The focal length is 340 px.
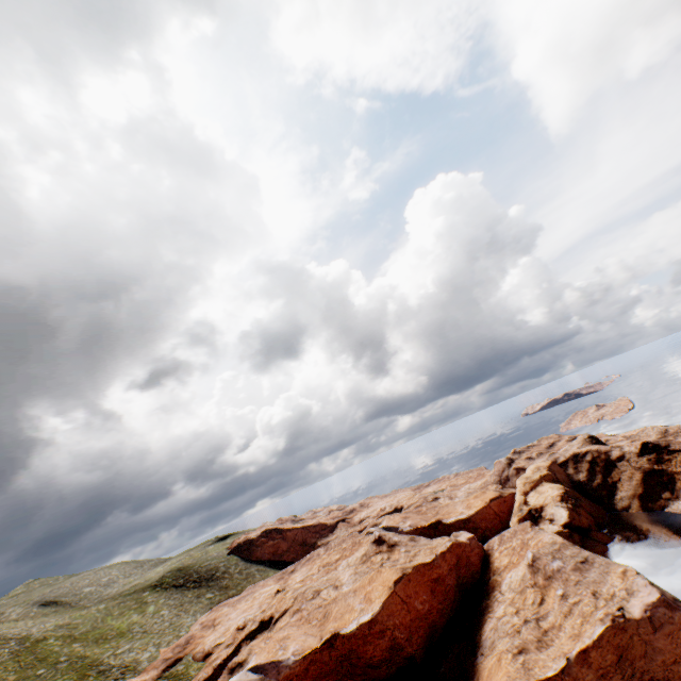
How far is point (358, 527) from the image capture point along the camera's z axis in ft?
262

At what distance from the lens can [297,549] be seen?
78125 millimetres

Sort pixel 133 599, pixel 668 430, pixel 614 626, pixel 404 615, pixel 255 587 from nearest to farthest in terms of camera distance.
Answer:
pixel 614 626, pixel 404 615, pixel 255 587, pixel 133 599, pixel 668 430

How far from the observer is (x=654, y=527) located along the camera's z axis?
50625 mm

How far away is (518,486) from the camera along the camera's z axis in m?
64.2

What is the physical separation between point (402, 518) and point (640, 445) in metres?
44.0

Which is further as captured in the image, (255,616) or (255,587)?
(255,587)

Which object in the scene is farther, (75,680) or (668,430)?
(668,430)

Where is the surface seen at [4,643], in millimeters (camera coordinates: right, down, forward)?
(-54134, 48815, 54906)

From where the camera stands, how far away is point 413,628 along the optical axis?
39438 mm

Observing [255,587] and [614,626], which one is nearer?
[614,626]

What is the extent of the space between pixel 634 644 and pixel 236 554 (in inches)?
2926

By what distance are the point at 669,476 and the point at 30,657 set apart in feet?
334

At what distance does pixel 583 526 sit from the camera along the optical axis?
5294cm

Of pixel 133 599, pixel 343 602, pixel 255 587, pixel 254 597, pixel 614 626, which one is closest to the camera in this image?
pixel 614 626

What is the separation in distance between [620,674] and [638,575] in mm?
8876

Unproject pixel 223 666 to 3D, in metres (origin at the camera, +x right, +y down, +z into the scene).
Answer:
(-14.30, 40.02, 41.78)

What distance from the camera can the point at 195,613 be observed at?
58562mm

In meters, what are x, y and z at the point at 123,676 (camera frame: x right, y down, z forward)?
(-28.70, 44.49, 45.12)

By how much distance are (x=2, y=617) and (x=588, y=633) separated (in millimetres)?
110738

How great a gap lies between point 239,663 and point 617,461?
66086 mm

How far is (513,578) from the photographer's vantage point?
142 ft

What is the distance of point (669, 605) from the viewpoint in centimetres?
2783
